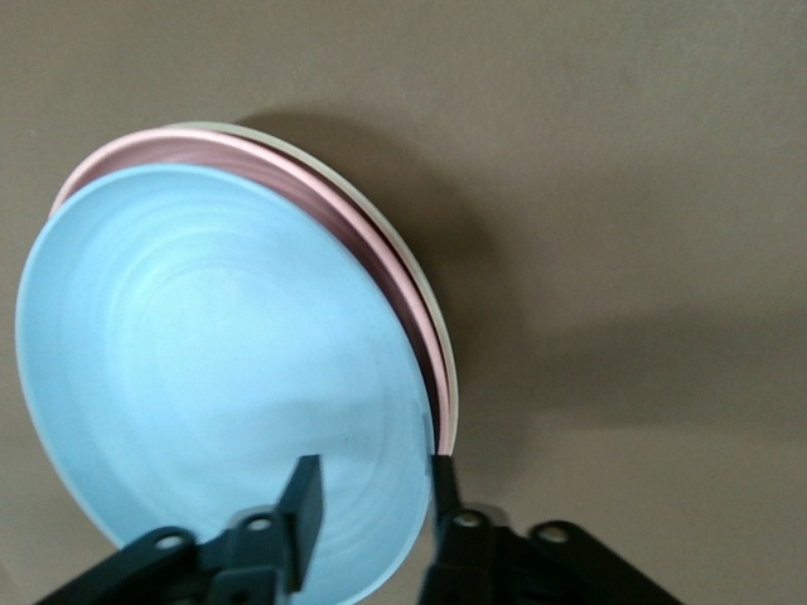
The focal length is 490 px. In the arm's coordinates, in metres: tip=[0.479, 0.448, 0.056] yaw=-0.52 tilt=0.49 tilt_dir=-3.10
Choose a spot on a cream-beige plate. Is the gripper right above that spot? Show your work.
Cream-beige plate: pixel (452, 382)
Going straight down, the gripper lands at: (403, 441)
Offset right in the picture ≈ 0.018 m
Offset up in the picture ≈ 0.027 m
Picture right, in the arm's axes = (cos(yaw), sin(yaw)) = (cos(-0.52), sin(-0.52)) = (0.868, -0.497)
Picture up, in the arm's axes = (-sin(yaw), cos(yaw)) = (0.497, 0.868)
Move = offset right × picture right + offset up × picture up = 0.018 × (0.868, -0.497) + 0.027 × (0.497, 0.868) = (0.029, 0.014) m
Target = tip + move = (0.479, 0.448) + (0.029, 0.014) = (0.508, 0.462) m
Distance to move = √(0.029² + 0.014²) = 0.032 m
Lined up (within 0.02 m)? 0.032 ≥ 0.02, so no
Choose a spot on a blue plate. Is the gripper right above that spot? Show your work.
Blue plate: pixel (201, 378)
Going straight down, the gripper lands at: (403, 441)
Offset right in the picture ≈ -0.097 m
Offset up in the picture ≈ 0.007 m
Picture right, in the arm's axes = (cos(yaw), sin(yaw)) = (cos(-0.52), sin(-0.52)) = (0.868, -0.497)
Picture up, in the arm's axes = (-sin(yaw), cos(yaw)) = (0.497, 0.868)
Move = offset right × picture right + offset up × picture up = -0.097 × (0.868, -0.497) + 0.007 × (0.497, 0.868) = (-0.081, 0.054) m
Target = tip + move = (0.479, 0.448) + (-0.081, 0.054) = (0.398, 0.502) m
Distance to move = √((-0.081)² + 0.054²) = 0.097 m
Lined up (within 0.02 m)? 0.097 ≥ 0.02, so no
